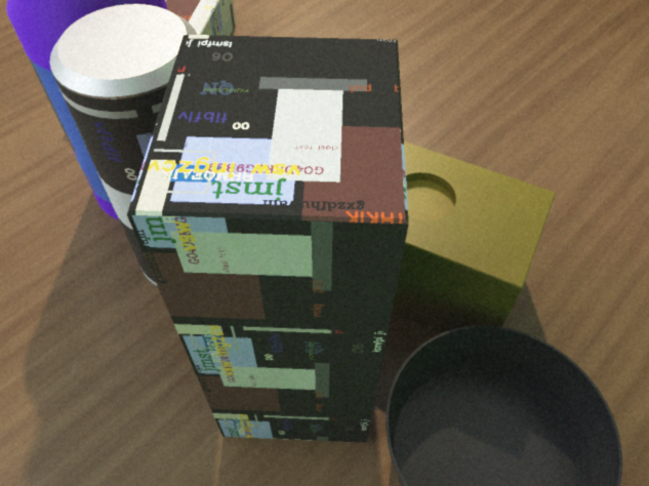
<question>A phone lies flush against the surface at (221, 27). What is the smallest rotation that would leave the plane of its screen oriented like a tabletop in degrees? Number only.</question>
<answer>90</answer>
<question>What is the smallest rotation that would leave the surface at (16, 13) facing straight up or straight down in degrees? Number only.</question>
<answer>59</answer>
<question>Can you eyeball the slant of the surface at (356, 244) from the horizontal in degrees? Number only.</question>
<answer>90</answer>
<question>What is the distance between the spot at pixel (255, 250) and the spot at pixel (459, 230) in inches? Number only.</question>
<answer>5</answer>
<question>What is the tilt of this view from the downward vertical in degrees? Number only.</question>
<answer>37</answer>
